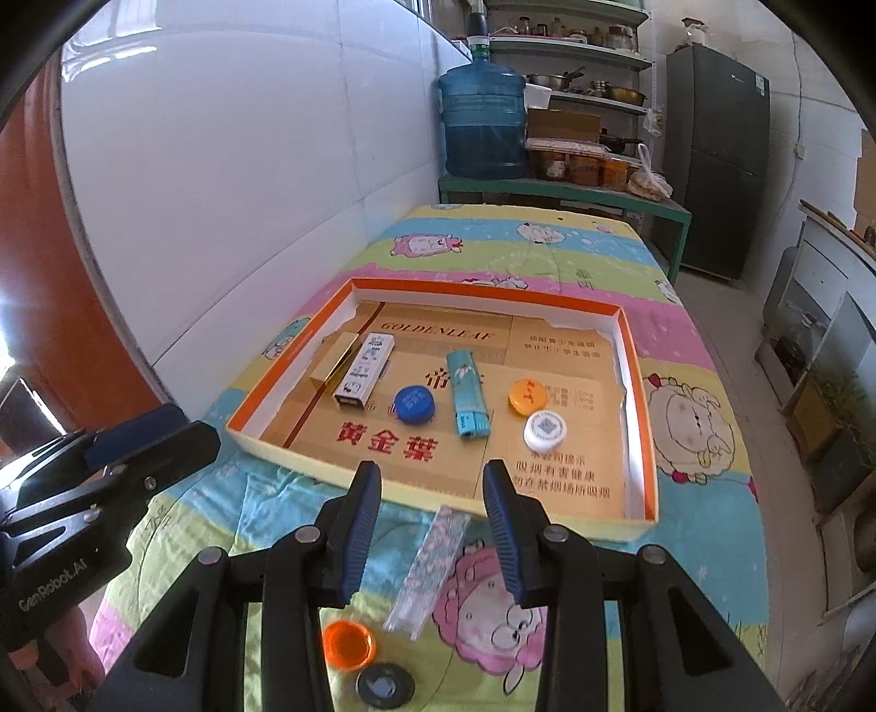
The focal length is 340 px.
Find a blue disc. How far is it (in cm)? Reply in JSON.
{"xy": [415, 404], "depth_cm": 24.9}
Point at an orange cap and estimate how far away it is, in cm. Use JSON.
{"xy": [527, 396], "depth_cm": 24.5}
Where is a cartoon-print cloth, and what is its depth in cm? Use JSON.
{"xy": [479, 648], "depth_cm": 13.9}
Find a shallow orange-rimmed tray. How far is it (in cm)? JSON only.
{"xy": [594, 488], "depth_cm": 20.2}
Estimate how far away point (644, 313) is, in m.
0.348
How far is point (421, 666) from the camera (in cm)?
13.4
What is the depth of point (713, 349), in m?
1.063
